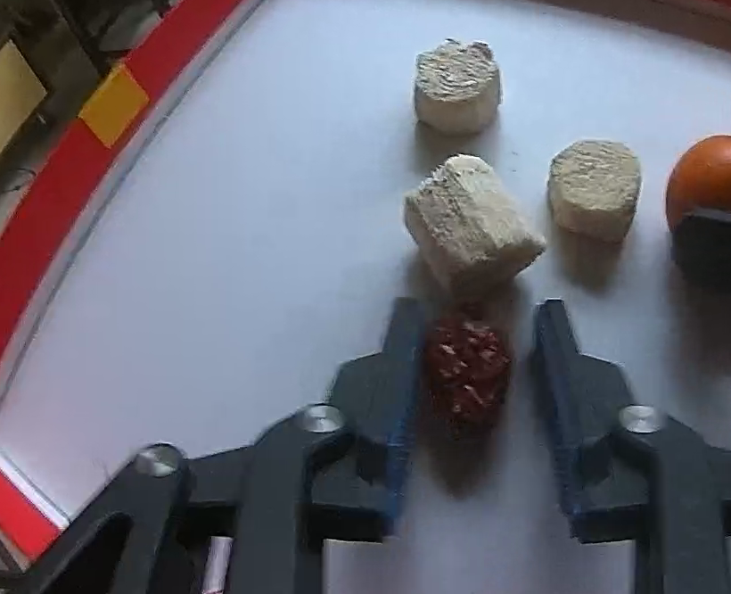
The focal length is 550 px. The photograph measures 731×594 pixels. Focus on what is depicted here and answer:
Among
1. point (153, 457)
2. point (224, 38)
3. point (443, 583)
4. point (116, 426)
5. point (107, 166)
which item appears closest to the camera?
point (153, 457)

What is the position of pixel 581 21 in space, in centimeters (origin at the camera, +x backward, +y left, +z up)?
(-17.4, -7.9, 10.2)

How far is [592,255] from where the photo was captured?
0.445ft

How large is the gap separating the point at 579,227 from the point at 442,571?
91 millimetres

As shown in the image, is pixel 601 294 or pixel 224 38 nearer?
pixel 601 294

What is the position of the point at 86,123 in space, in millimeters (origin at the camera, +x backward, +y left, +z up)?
(-161, 96, 52)

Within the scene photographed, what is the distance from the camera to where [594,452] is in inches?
2.97

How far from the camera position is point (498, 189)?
0.120m

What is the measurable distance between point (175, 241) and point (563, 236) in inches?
4.55

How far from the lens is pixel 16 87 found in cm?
121.6

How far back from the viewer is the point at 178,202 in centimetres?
17.1

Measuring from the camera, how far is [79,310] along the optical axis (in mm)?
162

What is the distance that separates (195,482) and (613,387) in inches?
2.76

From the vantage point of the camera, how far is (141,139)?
0.183m

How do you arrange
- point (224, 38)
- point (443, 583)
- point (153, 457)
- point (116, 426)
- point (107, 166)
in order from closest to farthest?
point (153, 457) → point (443, 583) → point (116, 426) → point (107, 166) → point (224, 38)

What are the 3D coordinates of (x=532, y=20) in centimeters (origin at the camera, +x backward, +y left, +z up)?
(-17.8, -6.0, 10.2)

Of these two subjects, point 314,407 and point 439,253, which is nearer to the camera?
point 314,407

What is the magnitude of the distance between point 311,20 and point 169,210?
9.5 centimetres

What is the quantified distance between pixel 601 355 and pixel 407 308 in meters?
0.050

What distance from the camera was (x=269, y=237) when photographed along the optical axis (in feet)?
0.520

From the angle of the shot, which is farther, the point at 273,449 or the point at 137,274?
the point at 137,274

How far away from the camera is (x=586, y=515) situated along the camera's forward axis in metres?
0.069

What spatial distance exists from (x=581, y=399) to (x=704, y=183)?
0.065 metres
